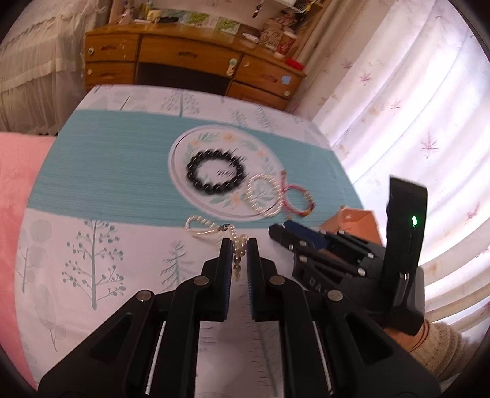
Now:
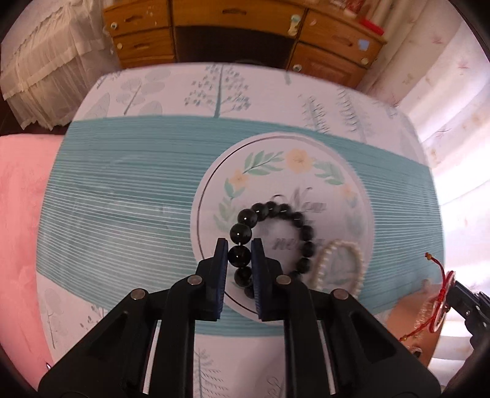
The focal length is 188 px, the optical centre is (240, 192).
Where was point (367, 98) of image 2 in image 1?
[279, 112]
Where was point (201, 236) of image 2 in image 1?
[175, 167]
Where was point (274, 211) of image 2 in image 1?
[216, 155]
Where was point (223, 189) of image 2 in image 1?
[187, 147]
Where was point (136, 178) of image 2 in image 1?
[133, 140]
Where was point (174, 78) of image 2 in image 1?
[152, 94]
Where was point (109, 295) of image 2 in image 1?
[104, 207]
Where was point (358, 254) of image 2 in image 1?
[274, 183]
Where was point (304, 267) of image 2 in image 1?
[238, 181]
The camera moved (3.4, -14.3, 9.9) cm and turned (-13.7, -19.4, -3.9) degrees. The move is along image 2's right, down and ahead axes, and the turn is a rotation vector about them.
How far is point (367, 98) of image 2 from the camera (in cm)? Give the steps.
Match in image 1: (279, 112)
Lens distortion: too large to triangulate
Depth by eye: about 26.5 cm
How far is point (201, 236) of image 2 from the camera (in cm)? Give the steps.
Match in image 1: (175, 167)
Lens distortion: small
With the camera's turn undone = (175, 167) rotated by (13.7, 19.4, 3.9) degrees = (243, 119)
Disparity in y = 119 - 236 = -117 px
Pixels from centre = 119 - 192 = -73 px
Depth = (focal length * move down - pixels from centre * move ahead) / disparity = (188 * (-14.3) - (-73) * 9.9) / (-117) = (-2688.4 - (-722.7)) / (-117) = -1965.7 / (-117) = 16.8 cm
